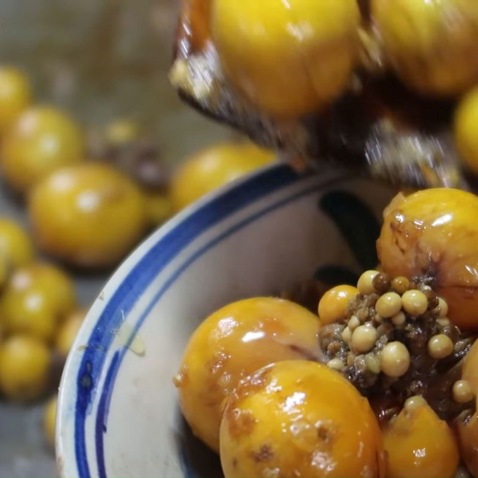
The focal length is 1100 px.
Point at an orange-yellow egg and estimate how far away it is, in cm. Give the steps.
Position in the image: (238, 355)
Endpoints: (181, 406), (297, 305)
Span in pixels = √((297 - 181)² + (406 - 305)²) = 154 px
Real span ≈ 2.9 cm
Distance = focal length · real span / span in pixels = 1100 · 2.9 / 154 = 20.7 cm
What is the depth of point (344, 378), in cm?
18.8
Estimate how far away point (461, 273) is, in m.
0.196
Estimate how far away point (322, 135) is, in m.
0.234
